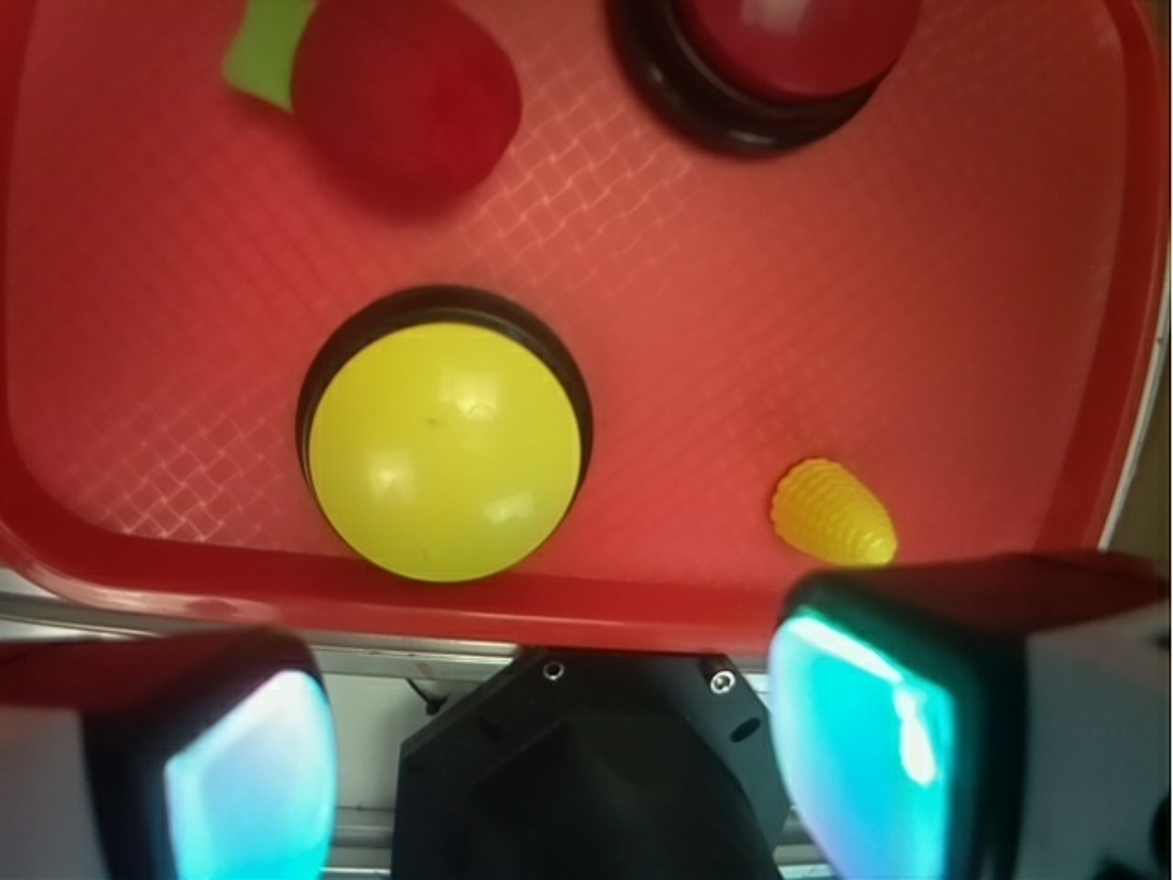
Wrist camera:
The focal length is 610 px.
**Tell me how wide the yellow button at (x=446, y=440) is. In meters, please. Round it. Return JSON.**
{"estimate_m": 0.07}

**The yellow button at (x=446, y=440) to the red tray at (x=913, y=297), how far, in meters? Round it. Return JSON.**
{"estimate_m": 0.16}

